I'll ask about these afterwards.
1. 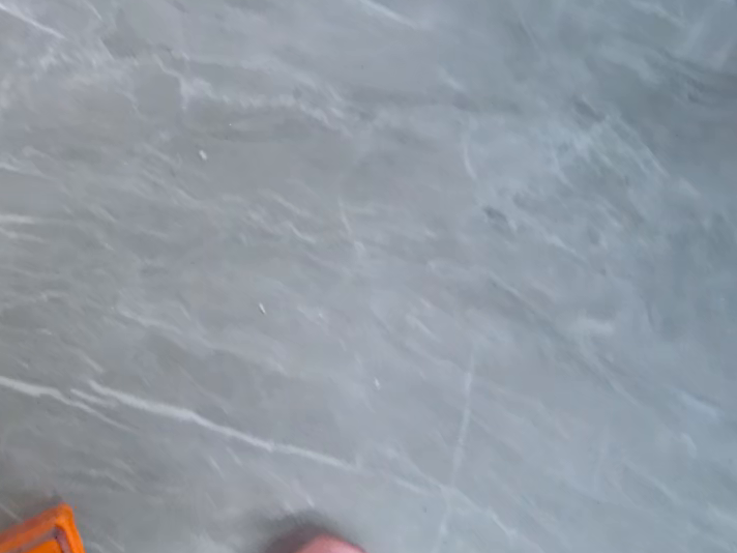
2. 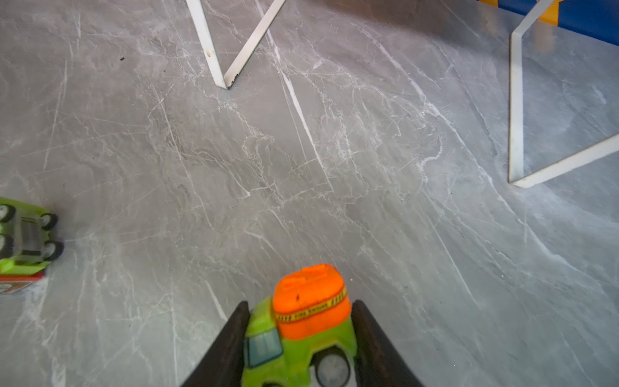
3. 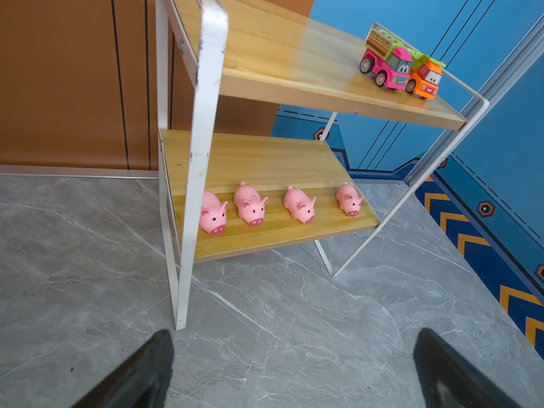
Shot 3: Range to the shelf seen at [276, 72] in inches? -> around 6.2 inches
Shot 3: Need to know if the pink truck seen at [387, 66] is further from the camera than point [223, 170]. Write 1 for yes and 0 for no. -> 0
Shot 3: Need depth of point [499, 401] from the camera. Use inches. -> around 2.2 inches
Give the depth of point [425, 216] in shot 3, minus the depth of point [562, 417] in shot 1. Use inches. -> 19.2 inches
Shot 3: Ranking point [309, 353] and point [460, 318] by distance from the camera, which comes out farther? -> point [460, 318]
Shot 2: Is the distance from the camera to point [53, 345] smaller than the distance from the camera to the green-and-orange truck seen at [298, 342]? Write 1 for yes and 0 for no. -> 0
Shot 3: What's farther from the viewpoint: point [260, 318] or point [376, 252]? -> point [376, 252]
